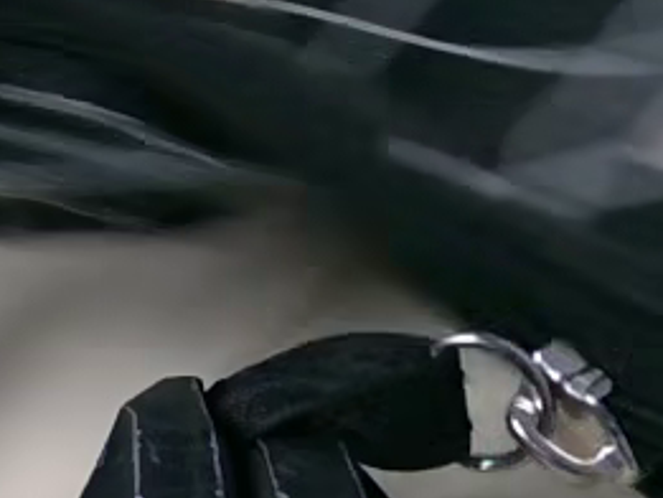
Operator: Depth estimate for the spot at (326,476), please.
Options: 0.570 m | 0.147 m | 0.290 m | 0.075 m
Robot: 0.075 m
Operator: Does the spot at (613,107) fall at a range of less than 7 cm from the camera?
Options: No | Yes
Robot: No
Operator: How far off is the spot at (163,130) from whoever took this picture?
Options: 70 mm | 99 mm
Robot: 99 mm
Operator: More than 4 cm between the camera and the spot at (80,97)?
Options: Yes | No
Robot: Yes
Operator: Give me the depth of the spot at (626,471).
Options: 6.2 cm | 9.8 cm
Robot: 9.8 cm
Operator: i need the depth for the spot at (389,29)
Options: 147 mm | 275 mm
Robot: 147 mm
